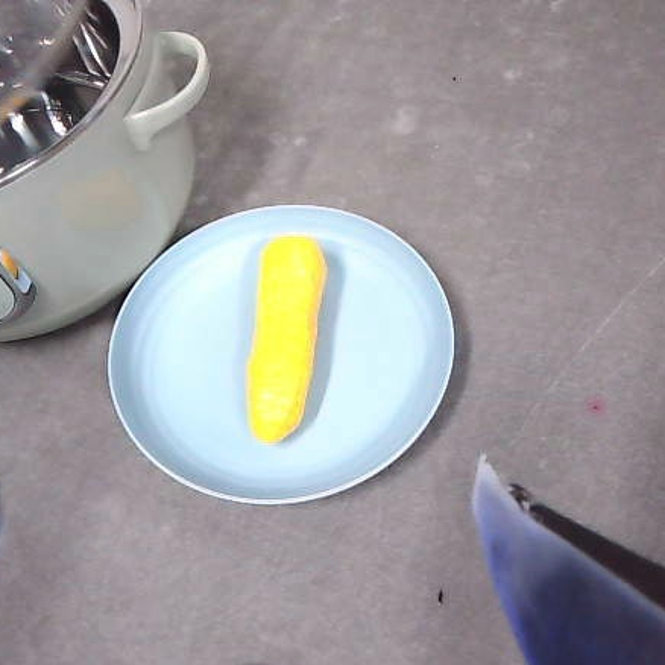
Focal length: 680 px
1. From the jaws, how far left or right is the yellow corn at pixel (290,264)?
right: 0.028 m
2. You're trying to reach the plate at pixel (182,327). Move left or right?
left
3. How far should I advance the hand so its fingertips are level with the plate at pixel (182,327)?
0.293 m
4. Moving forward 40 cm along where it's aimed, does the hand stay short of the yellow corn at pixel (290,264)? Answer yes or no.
no
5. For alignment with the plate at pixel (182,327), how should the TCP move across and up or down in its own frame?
left: 0.038 m, down: 0.062 m
